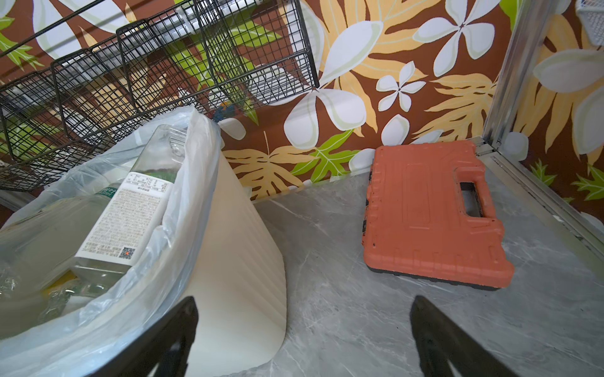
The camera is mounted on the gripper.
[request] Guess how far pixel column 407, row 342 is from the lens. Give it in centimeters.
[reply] 30 centimetres.
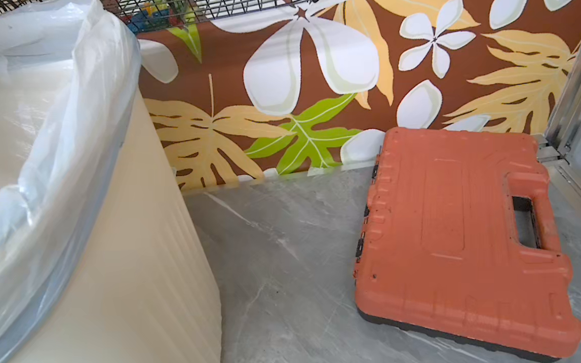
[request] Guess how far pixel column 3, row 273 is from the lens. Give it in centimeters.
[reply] 11 centimetres.
